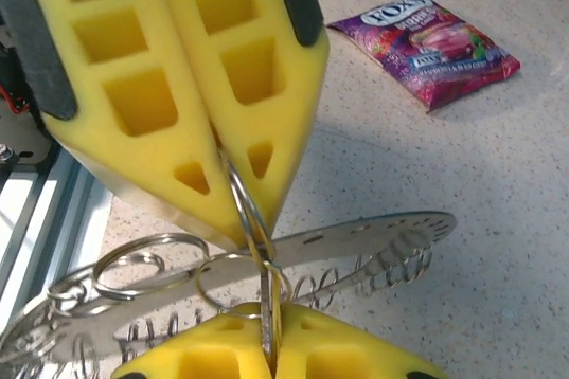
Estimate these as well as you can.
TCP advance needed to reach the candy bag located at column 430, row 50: 35 centimetres
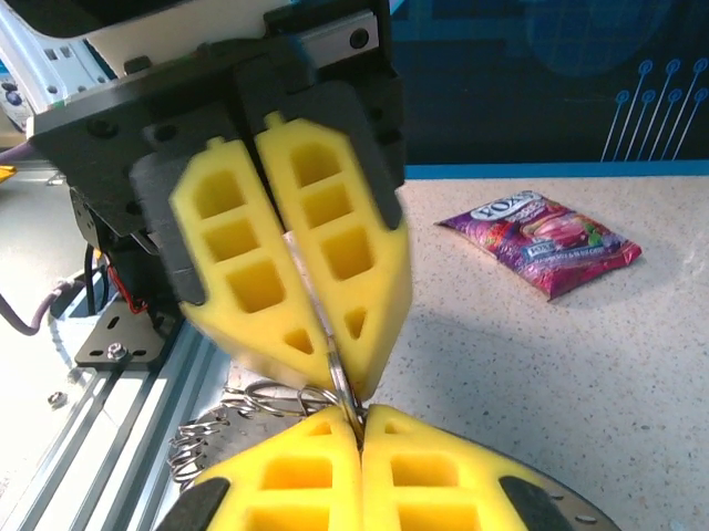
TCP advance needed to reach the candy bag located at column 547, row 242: 32 centimetres
